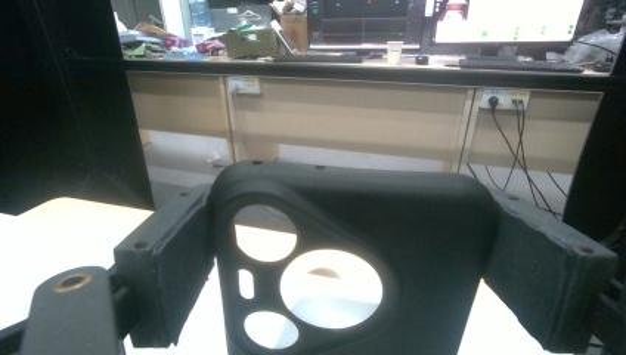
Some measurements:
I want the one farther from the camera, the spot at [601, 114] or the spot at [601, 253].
spot at [601, 114]
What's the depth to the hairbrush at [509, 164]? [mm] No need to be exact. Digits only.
Not visible.
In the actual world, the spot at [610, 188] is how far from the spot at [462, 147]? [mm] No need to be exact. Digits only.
562
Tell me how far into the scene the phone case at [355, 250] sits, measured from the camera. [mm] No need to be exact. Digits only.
84
